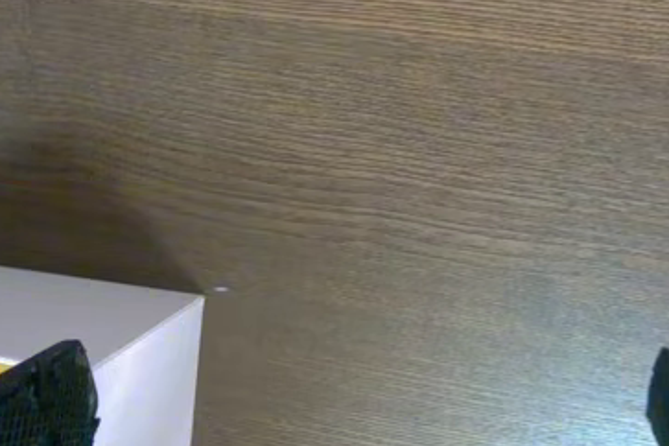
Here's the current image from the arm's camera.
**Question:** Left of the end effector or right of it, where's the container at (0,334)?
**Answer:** left

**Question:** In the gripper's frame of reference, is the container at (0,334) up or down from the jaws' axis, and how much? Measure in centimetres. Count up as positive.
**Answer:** -8.5

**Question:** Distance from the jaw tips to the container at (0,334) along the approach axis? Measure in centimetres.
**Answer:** 10.5

